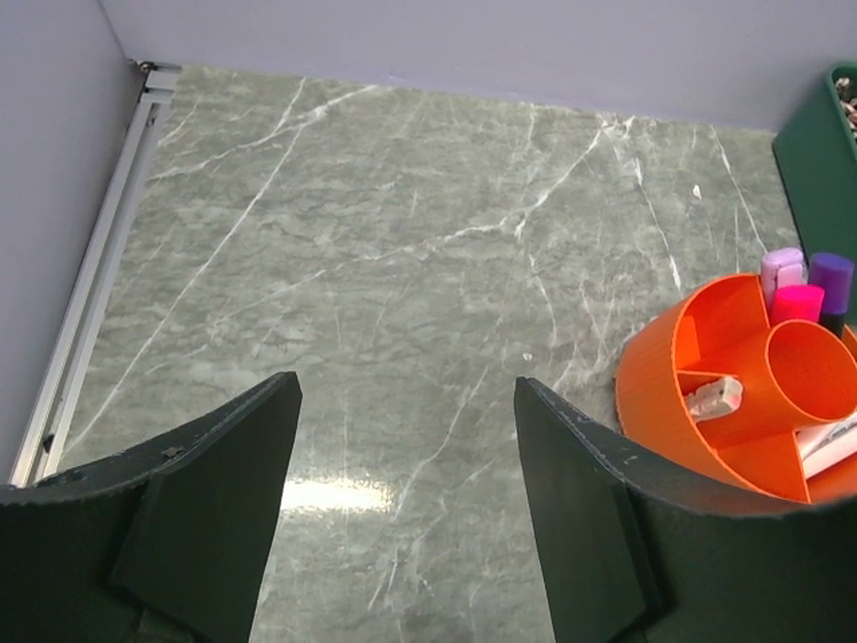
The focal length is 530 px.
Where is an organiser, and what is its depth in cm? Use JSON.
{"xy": [668, 383], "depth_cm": 31.7}
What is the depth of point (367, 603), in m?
0.33
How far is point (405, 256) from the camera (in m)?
0.44
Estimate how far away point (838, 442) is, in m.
0.33
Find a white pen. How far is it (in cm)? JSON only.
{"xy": [829, 436], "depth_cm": 32.9}
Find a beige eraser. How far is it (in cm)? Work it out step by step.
Location: (710, 395)
Edges: (709, 384), (723, 416)
Size in the image = √((723 − 709)² + (416 − 384)²) = 35 px
True size ≈ 2.1 cm
Depth = focal length × true size / size in the image = 530 × 2.1 / 35 = 31.8 cm
